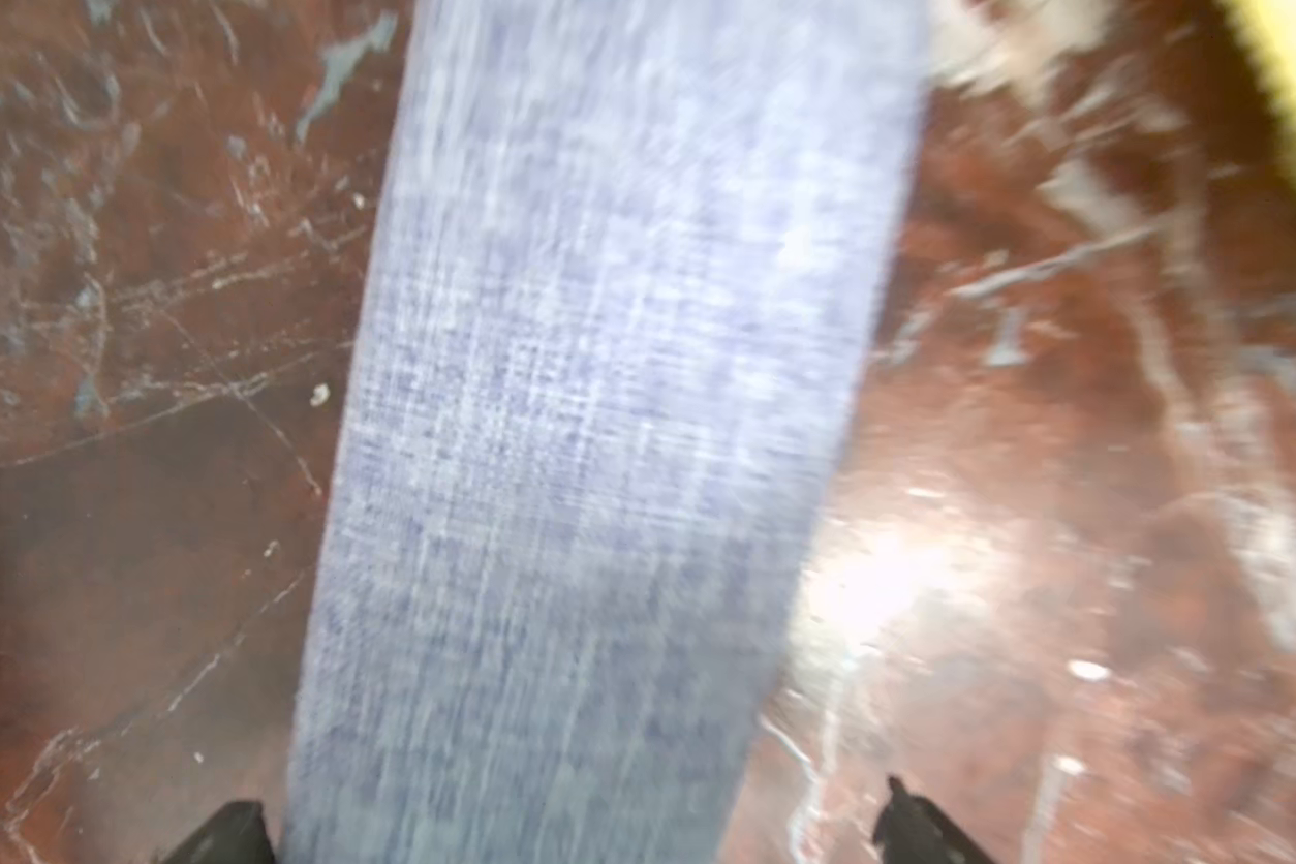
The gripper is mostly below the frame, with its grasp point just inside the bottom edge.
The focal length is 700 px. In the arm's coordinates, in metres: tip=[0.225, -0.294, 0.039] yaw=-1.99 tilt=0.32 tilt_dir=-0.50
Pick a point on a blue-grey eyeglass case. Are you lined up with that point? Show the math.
Blue-grey eyeglass case: at (606, 363)
Spot straight below the gripper: (576, 837)
Gap right in the image ≈ 0.003 m
Gap up in the image ≈ 0.060 m
Image right, in the arm's axes = (cos(yaw), sin(yaw)) = (cos(-1.99), sin(-1.99)) = (-0.407, -0.913)
Image up, in the arm's axes = (-sin(yaw), cos(yaw)) = (0.913, -0.407)
Move = gap right * image right + gap up * image up = 0.003 * (-0.407, -0.913) + 0.060 * (0.913, -0.407) = (0.054, -0.027) m
Target = tip + move = (0.225, -0.294) + (0.054, -0.027) = (0.279, -0.321) m
Distance to move = sqrt(0.054^2 + (-0.027)^2) = 0.060 m
Lined up (within 0.02 m)? 0.060 >= 0.02, so no
